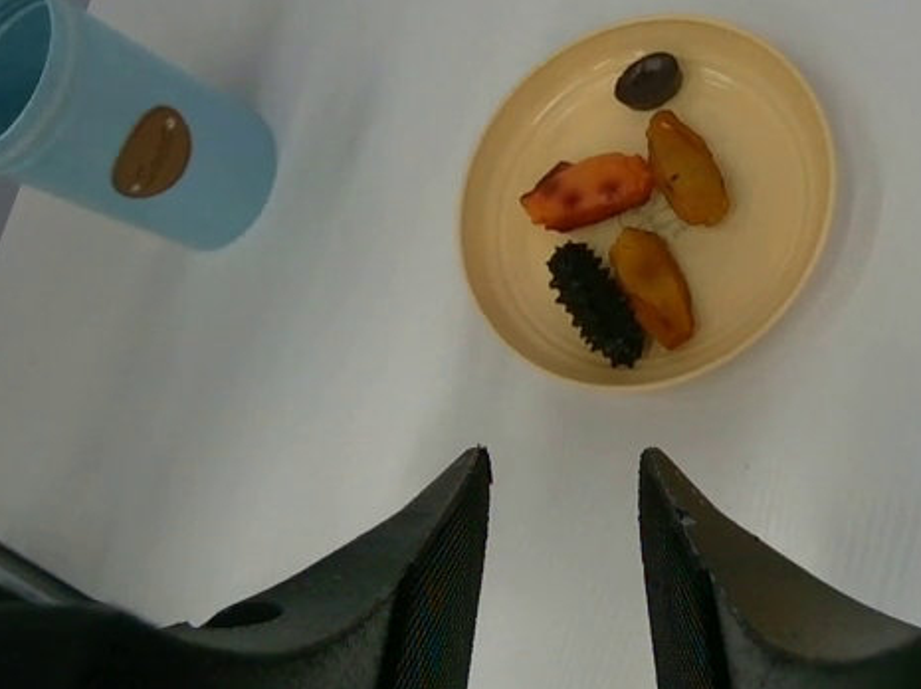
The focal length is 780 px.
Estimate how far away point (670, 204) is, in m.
0.39
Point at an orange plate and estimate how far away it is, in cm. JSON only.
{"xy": [747, 99], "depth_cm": 39.7}
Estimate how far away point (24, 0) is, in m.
0.42
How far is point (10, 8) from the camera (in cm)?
42.6
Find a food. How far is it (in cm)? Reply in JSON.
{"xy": [575, 196], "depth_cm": 40.2}
